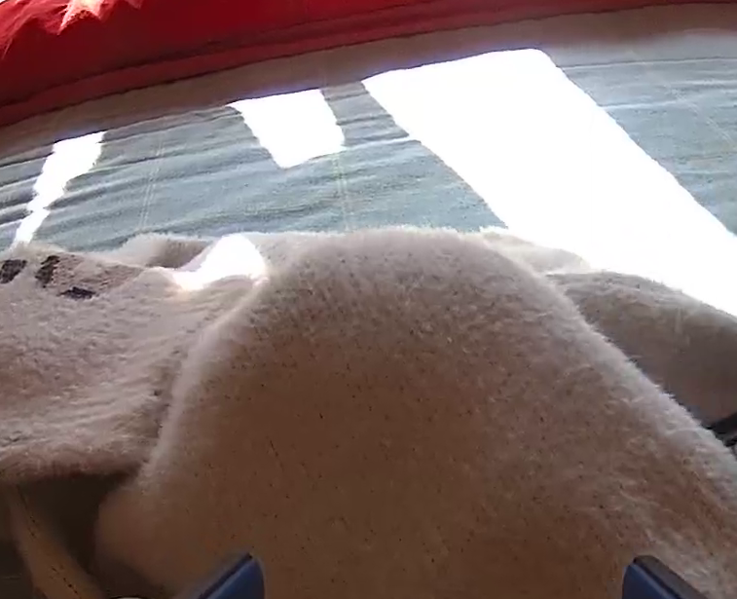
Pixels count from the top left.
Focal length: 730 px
Looking through the camera, the surface at <682, 428> is about 17.3cm away.
The estimated depth of the surface at <677, 96> from the camera is 61.3cm.
Seen from the camera, the surface at <88, 249> lies at a depth of 54.1cm.
Going straight from the surface at <682, 428> to the surface at <24, 315> covers 26.1cm.
